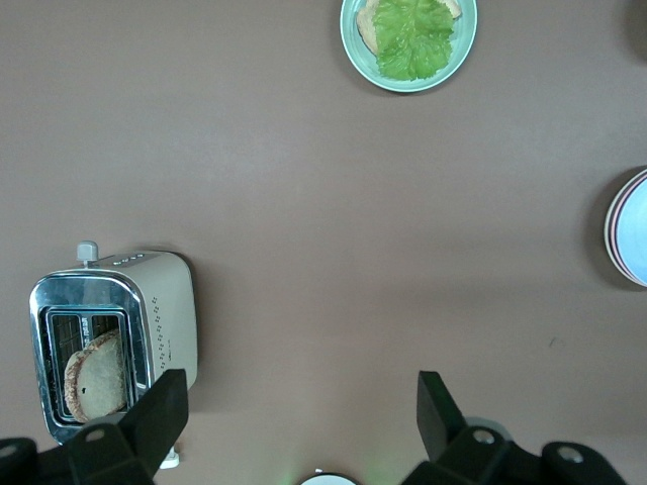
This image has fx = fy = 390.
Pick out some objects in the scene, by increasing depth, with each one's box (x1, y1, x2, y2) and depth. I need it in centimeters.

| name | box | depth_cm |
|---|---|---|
| bread slice | [64, 329, 126, 422] | 47.4 |
| silver toaster | [29, 241, 197, 444] | 50.0 |
| green lettuce leaf | [373, 0, 454, 80] | 54.8 |
| bread slice | [356, 0, 462, 56] | 55.6 |
| light blue plate | [340, 0, 477, 92] | 56.2 |
| light blue plate | [604, 170, 647, 285] | 57.5 |

